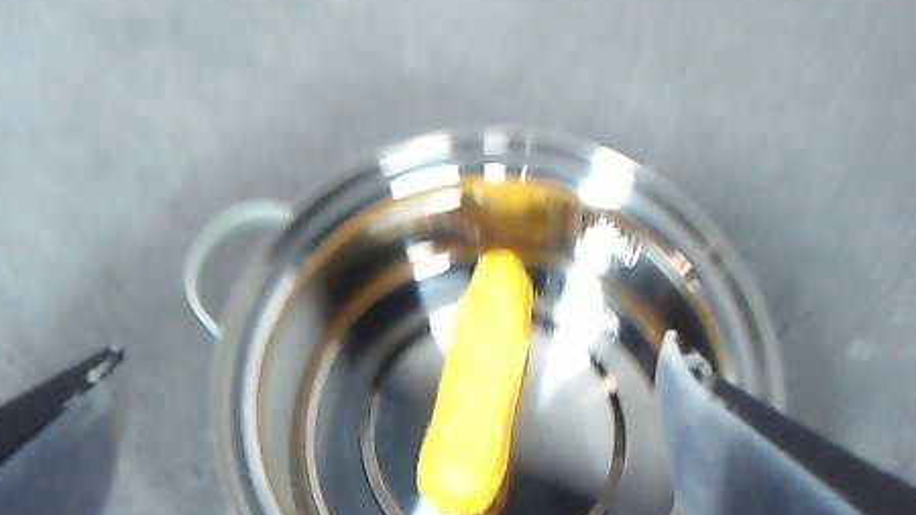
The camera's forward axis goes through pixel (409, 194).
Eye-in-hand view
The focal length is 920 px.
<question>How is the yellow corn positioned relative to the gripper's fingertips? Answer with x, y, z in inches, where the camera axes are x right, y down, z forward.</question>
<answer>(1.0, 3.8, 11.2)</answer>
